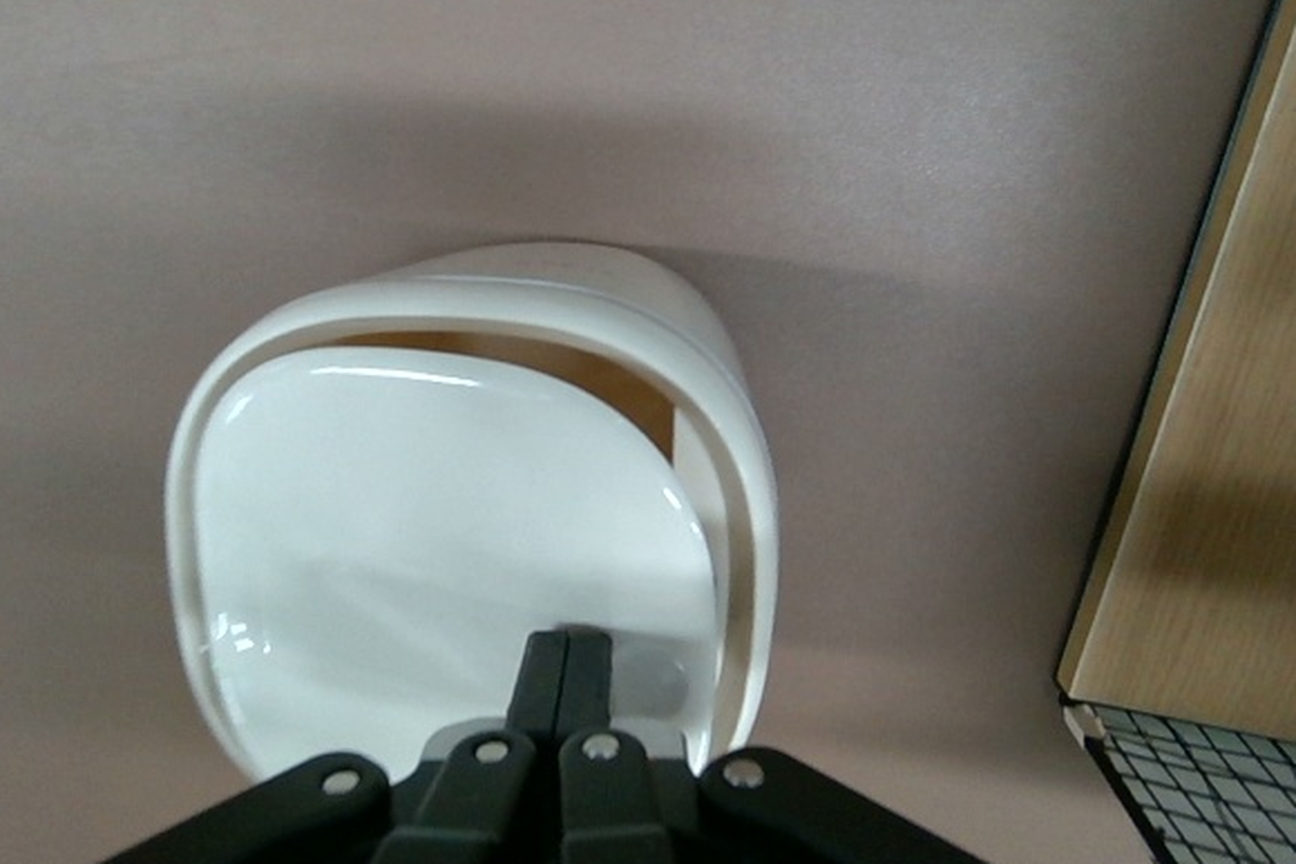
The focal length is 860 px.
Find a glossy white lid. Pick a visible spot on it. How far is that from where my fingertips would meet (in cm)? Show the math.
Where the fingertips would meet: at (577, 659), depth ≈ 15.5 cm
Glossy white lid: at (401, 512), depth ≈ 16.6 cm
Forward = object depth - fingertip depth = 16.6 - 15.5 = 1.1 cm
Right of the fingertips ≈ -3.5 cm
Down from the fingertips ≈ -2.4 cm
Straight-line distance = sqrt(forward^2 + right^2 + down^2) = sqrt(1.1^2 + (-3.5)^2 + (-2.4)^2) = 4.4 cm
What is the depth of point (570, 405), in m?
0.16
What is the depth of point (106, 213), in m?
0.31
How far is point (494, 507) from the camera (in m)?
0.16
